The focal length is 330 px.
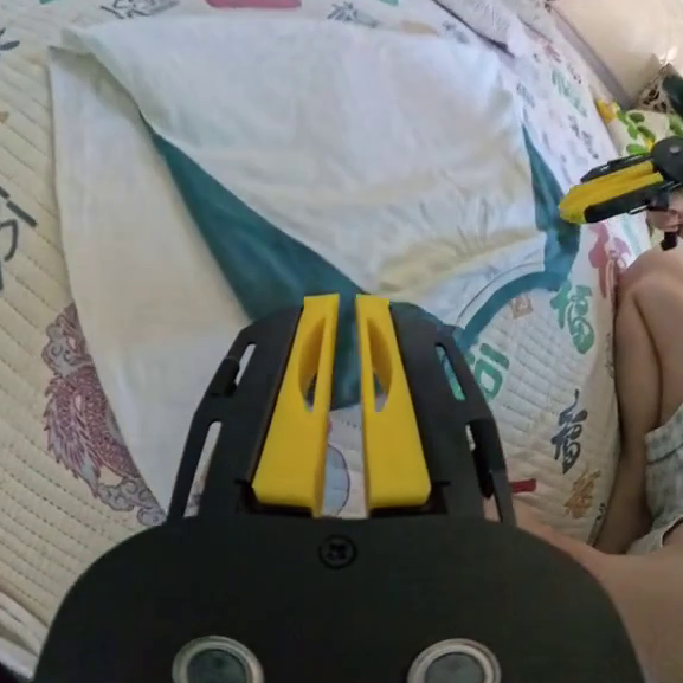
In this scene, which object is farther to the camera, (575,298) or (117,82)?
(575,298)

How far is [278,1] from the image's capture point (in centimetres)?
23.1

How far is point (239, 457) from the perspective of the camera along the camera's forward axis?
71mm

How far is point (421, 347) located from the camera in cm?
9.7

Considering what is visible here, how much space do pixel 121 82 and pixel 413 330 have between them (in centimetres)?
25.8

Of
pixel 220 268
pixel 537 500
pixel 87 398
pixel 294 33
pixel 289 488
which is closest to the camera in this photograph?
pixel 289 488

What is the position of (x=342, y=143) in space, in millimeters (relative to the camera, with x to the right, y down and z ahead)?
(1, -158, 236)

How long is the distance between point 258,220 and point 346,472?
169 mm

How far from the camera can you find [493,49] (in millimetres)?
421

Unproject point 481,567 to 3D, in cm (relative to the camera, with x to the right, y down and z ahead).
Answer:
(2.3, 4.0, 4.8)

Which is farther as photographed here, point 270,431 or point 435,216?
point 435,216

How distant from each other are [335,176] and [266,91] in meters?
0.096

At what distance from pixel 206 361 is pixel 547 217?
398 mm

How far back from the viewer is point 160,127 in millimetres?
171

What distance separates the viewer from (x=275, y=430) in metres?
0.077

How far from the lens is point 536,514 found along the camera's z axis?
0.971ft

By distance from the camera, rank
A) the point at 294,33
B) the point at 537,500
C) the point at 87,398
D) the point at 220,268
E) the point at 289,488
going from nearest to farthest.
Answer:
1. the point at 289,488
2. the point at 87,398
3. the point at 220,268
4. the point at 294,33
5. the point at 537,500

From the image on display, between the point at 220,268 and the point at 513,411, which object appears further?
the point at 513,411

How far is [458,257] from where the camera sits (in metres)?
0.268

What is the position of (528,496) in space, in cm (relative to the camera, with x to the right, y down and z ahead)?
(18.7, 16.4, 29.1)

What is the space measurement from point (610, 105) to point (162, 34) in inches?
46.70

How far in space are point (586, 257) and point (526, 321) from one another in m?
0.211

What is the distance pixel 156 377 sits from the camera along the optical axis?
163 millimetres
